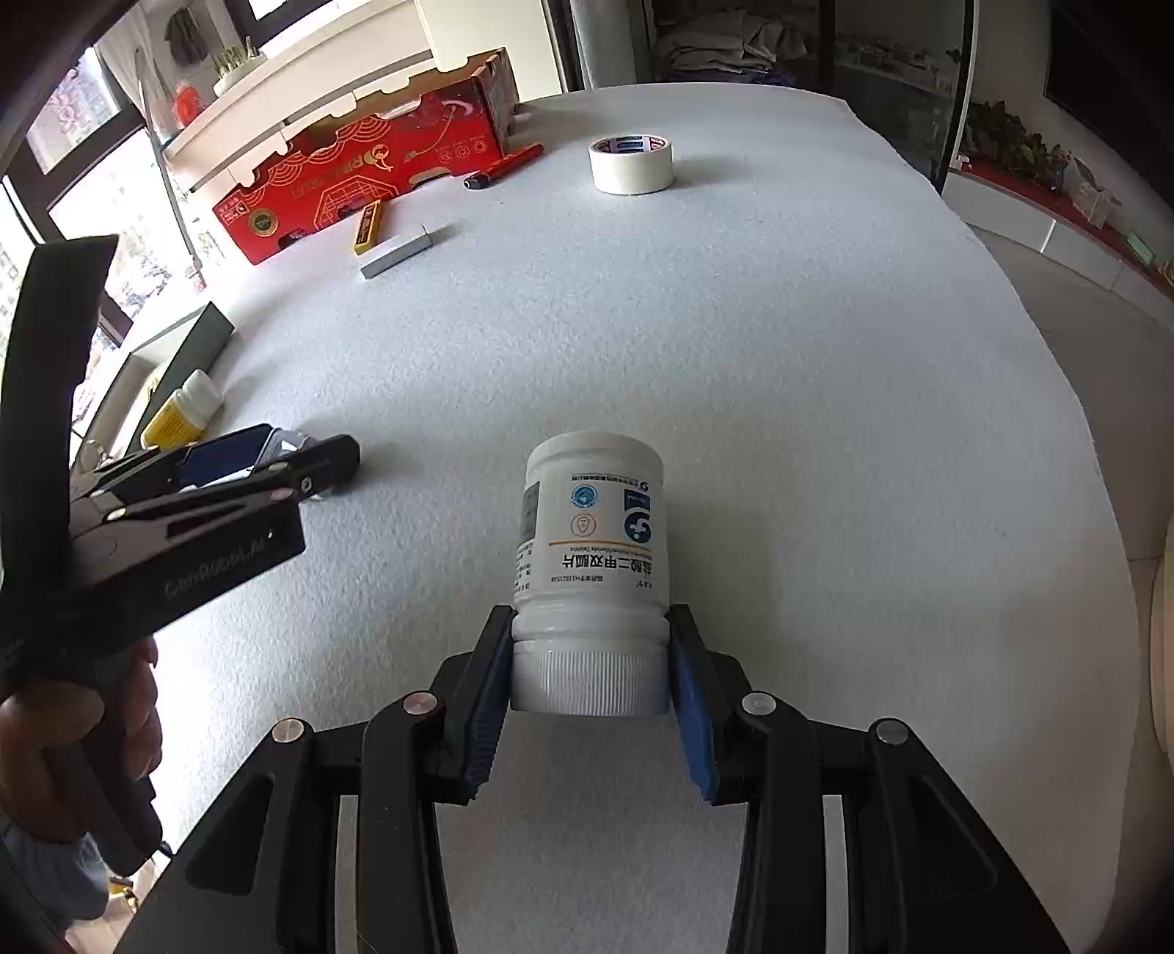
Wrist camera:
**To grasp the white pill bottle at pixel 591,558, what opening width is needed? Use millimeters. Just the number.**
37

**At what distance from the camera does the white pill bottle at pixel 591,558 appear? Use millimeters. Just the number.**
101

